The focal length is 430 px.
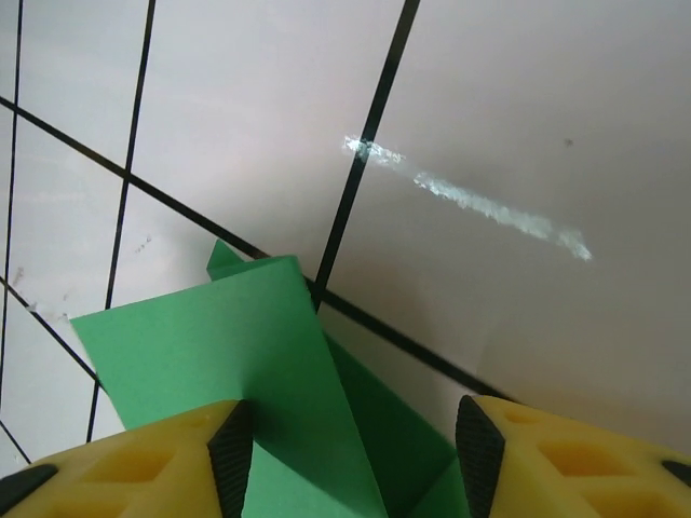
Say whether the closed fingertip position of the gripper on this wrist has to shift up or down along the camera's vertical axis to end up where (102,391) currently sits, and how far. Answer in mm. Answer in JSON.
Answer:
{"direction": "down", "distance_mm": 26}

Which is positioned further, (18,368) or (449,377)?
(18,368)

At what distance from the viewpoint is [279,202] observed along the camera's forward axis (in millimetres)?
127

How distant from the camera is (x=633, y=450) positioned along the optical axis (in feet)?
0.22

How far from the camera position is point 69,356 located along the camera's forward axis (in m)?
0.21

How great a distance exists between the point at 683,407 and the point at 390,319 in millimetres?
63

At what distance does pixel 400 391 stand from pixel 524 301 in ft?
0.13

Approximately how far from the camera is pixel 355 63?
10.9 cm

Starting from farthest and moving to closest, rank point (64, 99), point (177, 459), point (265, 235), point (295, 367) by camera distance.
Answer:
point (64, 99) > point (265, 235) > point (295, 367) > point (177, 459)

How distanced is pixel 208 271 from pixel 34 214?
133mm

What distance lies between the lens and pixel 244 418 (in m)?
0.09

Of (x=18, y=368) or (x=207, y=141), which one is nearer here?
(x=207, y=141)

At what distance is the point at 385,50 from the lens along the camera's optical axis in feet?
0.34

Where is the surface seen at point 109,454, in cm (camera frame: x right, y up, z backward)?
(-3.8, -3.1, -6.8)

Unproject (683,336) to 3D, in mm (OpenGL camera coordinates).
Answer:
(64, -14, -79)

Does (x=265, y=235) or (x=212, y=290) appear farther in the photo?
(x=265, y=235)

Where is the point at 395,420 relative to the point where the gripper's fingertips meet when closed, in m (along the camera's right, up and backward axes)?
(0.012, -0.008, -0.022)

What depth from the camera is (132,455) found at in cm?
7.1

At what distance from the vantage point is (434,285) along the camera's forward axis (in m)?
0.10

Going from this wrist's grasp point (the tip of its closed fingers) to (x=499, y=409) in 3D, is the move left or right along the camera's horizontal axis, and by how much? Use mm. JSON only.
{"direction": "right", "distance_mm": 28}

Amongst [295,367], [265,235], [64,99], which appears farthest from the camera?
[64,99]

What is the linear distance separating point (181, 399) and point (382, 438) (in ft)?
0.18

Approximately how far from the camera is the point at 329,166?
0.12 meters

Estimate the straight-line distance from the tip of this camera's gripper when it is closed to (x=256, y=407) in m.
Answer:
0.02

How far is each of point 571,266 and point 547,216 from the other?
0.037 feet

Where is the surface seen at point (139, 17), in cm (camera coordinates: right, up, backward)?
(-7.4, 8.9, -15.2)

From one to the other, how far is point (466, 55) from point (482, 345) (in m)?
0.07
